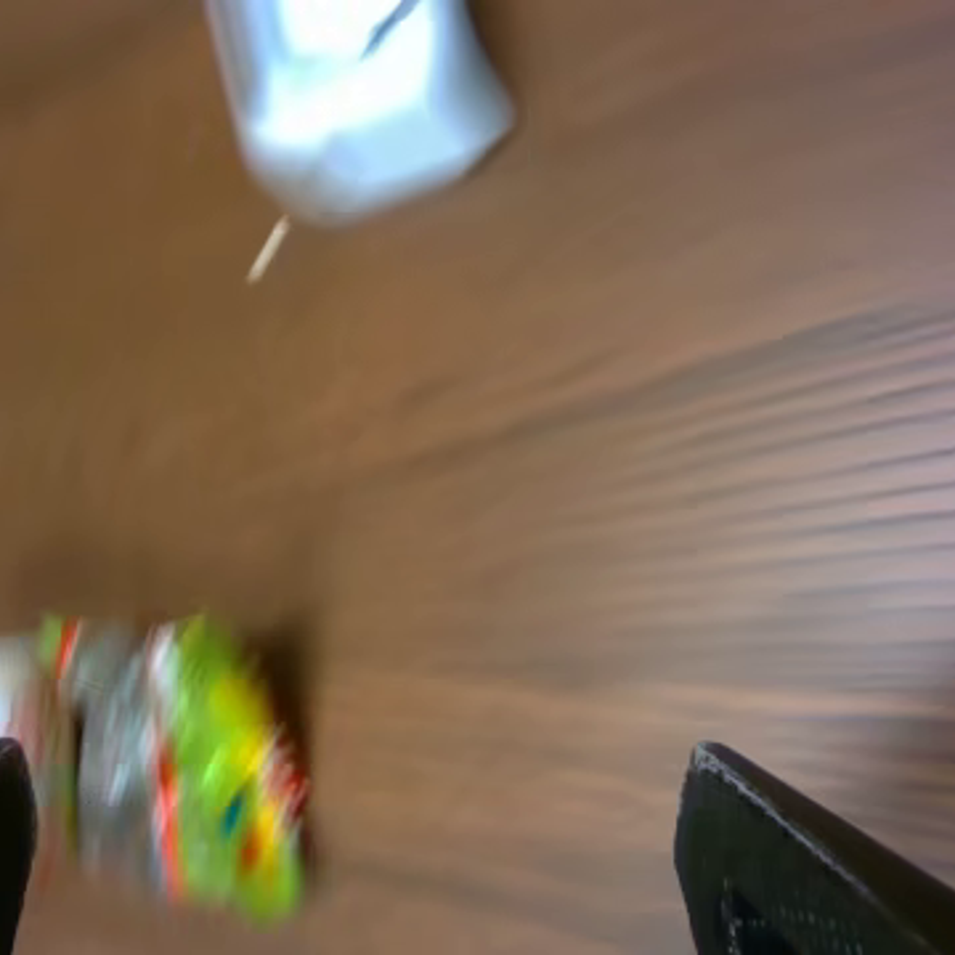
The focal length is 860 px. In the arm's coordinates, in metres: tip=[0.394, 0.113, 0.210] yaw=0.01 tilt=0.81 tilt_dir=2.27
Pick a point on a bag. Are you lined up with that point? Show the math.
Bag: pixel (173, 757)
Going straight down, the gripper lands at: (733, 678)
Gap right in the picture ≈ -0.210 m
Gap up in the picture ≈ -0.040 m
Picture right, in the arm's axes = (cos(yaw), sin(yaw)) = (cos(0.01), sin(0.01)) = (1.000, 0.010)
Picture up, in the arm's axes = (-sin(yaw), cos(yaw)) = (-0.010, 1.000)
Move = gap right · picture right + gap up · picture up = -0.210 · (1.000, 0.010) + (-0.040) · (-0.010, 1.000) = (-0.210, -0.042) m
New position = tip + move = (0.394, 0.113) + (-0.210, -0.042) = (0.184, 0.071) m
Length of the move = √((-0.210)² + (-0.042)²) = 0.214 m
Lined up (within 0.02 m)? 0.214 ≥ 0.02, so no
